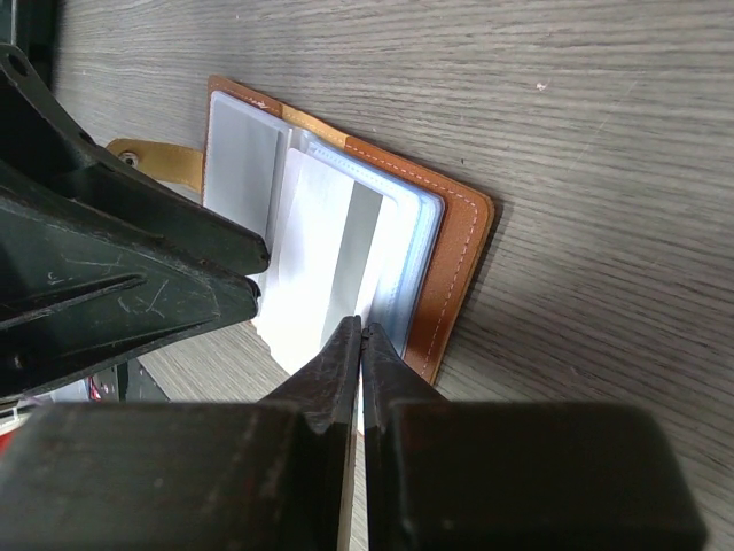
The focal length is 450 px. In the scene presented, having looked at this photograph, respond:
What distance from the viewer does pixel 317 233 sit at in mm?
159

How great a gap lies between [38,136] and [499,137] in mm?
156

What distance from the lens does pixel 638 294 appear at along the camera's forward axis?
9.9 cm

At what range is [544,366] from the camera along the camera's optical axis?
0.385 feet

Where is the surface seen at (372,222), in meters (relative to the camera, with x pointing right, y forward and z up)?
(0.001, 0.138, 0.016)

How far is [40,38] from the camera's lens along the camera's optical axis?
0.379 metres

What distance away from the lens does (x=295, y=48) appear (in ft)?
0.552

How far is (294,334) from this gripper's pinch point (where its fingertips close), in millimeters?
41

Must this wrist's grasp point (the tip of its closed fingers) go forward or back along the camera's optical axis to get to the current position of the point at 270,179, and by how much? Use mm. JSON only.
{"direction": "forward", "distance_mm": 29}

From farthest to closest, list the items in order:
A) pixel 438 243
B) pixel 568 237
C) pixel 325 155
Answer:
pixel 325 155 > pixel 438 243 > pixel 568 237

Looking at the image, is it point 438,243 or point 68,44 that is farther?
point 68,44

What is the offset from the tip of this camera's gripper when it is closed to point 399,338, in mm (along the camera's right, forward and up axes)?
(13, -7, -2)

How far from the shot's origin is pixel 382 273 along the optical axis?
0.139 meters

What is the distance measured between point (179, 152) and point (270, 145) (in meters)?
0.075

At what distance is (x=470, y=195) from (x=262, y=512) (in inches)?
4.02

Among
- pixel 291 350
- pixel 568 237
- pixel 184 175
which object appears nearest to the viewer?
pixel 568 237

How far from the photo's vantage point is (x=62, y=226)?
0.410ft

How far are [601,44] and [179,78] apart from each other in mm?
216

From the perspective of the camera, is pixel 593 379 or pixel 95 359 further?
pixel 95 359

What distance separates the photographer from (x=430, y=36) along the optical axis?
0.126 metres

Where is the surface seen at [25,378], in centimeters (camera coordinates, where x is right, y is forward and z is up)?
(-10.5, 13.6, -3.2)

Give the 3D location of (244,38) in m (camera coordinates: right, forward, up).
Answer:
(-0.053, 0.190, 0.101)

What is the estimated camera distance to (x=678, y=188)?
3.57 inches

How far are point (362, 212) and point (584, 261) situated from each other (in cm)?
6.5

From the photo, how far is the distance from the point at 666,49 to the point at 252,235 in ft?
0.477

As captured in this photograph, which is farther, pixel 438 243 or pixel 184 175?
pixel 184 175

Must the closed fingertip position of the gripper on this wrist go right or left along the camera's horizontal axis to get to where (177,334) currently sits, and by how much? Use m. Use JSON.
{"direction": "left", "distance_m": 0.060}
